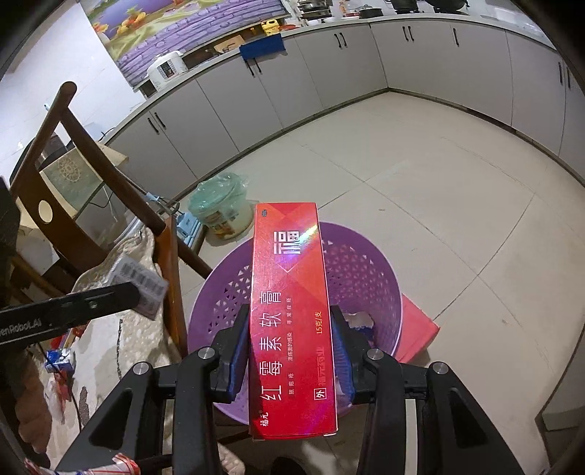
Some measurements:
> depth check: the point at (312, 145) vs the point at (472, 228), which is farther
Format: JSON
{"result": "point at (312, 145)"}
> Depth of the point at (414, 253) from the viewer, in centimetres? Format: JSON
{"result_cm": 61.3}
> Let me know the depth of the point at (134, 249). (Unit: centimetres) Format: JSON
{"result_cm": 38.4}
